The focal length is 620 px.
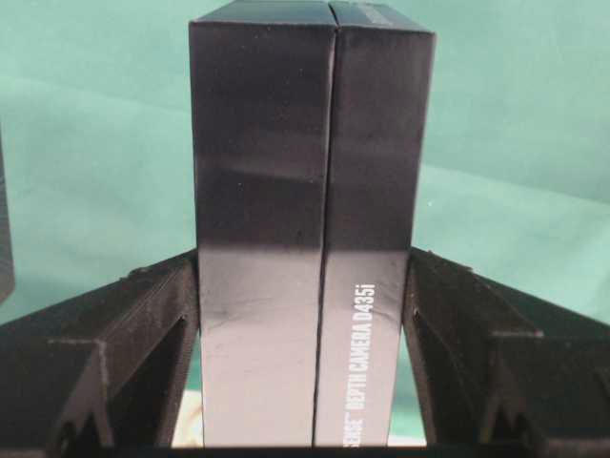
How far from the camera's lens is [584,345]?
0.089m

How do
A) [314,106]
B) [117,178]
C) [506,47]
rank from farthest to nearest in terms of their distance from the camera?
[117,178], [506,47], [314,106]

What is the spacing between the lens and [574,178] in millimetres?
461

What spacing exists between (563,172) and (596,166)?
0.023 metres

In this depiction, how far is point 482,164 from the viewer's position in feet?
1.519

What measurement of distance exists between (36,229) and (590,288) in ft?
1.483

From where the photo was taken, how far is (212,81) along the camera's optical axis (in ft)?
0.406

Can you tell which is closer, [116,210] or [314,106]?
[314,106]

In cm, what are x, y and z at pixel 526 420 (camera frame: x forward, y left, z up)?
(8.2, -3.0, -2.4)

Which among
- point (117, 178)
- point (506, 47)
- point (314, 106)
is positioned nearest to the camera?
point (314, 106)

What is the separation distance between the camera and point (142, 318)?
108 mm

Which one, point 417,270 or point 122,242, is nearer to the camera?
point 417,270

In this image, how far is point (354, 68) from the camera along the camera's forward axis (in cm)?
12.2

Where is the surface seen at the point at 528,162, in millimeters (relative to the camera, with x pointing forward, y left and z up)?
(460, -169, 56)

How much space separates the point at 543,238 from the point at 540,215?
19 mm

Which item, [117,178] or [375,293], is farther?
[117,178]

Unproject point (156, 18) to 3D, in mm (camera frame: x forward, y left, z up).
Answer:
(450, 105, 159)

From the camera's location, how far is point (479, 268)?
1.610 feet

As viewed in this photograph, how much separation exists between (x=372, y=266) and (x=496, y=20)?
35.0 centimetres

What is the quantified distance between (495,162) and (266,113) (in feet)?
1.214

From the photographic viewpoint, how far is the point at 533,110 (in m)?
0.447

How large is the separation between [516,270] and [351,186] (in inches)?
15.41

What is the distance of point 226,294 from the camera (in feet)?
0.474
